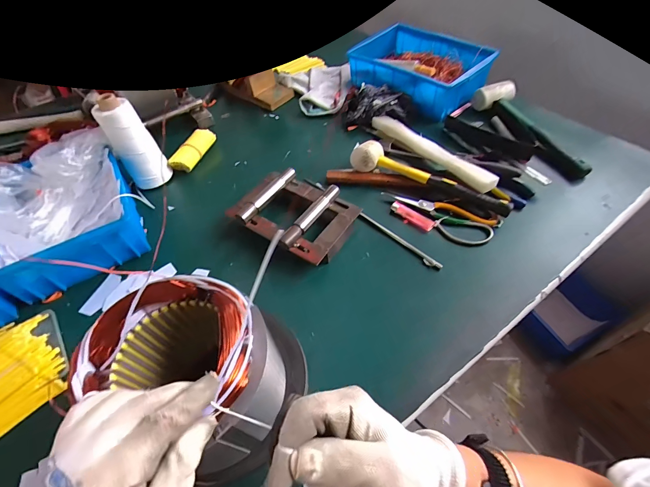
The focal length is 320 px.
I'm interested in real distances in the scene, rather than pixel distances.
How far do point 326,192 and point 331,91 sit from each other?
15.47 inches

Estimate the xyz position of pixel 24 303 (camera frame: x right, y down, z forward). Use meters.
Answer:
(-0.455, 0.091, 0.482)

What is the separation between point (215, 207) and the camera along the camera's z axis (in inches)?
23.63

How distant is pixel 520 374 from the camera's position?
112.0 cm

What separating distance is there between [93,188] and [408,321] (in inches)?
21.74

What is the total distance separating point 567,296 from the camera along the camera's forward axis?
1244 mm

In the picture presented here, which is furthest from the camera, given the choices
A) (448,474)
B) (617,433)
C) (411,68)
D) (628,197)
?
(617,433)

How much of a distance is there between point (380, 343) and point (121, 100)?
583mm

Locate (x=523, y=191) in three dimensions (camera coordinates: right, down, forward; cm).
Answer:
(36.5, -9.6, 58.7)

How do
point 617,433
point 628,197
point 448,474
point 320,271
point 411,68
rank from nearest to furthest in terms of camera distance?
point 448,474, point 320,271, point 628,197, point 411,68, point 617,433

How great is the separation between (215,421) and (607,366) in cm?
111.4

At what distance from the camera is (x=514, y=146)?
60.4 centimetres

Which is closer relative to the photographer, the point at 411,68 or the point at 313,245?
the point at 313,245

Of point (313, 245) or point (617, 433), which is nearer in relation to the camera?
point (313, 245)

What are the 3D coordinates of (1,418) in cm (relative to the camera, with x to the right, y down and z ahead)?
(-39.7, 21.5, 39.0)

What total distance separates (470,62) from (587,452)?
111.6 centimetres

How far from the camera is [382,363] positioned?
16.34 inches

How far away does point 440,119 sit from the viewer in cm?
70.2

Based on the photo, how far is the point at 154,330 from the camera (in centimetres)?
30.8

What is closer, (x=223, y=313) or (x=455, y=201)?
(x=223, y=313)

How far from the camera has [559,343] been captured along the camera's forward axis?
1.042m

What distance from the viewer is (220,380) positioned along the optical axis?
23.0 cm

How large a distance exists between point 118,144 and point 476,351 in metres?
0.664
